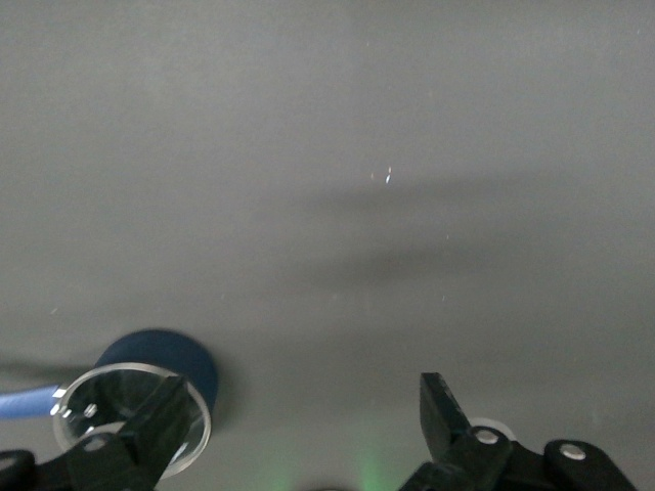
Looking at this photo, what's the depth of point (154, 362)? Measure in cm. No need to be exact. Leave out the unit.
46
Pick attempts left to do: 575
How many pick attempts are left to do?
575 pick attempts
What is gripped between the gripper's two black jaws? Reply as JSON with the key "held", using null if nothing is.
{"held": null}
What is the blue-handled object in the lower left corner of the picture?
a blue saucepan
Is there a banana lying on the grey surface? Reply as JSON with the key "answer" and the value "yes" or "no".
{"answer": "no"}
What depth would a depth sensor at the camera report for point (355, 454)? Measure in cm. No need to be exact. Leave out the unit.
62
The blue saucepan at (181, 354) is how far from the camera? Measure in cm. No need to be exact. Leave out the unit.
50
